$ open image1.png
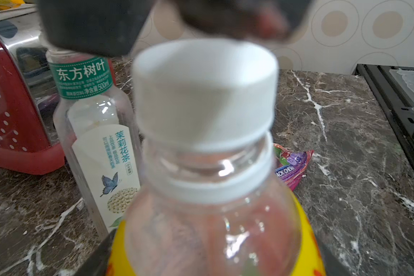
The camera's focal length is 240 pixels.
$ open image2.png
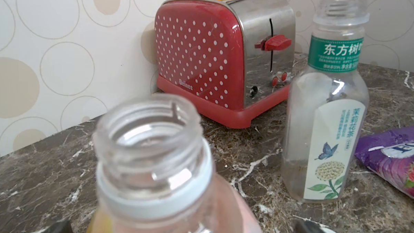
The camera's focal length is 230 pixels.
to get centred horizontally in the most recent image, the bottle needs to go left.
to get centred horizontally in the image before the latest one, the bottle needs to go right.
